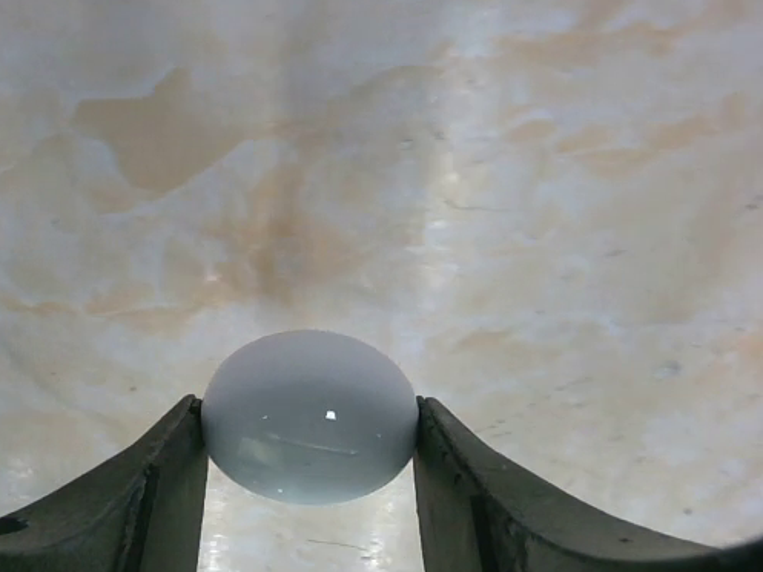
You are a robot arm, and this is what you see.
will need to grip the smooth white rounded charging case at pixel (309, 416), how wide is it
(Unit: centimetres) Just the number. 4.8
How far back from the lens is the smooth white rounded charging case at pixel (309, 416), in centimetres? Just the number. 12.5
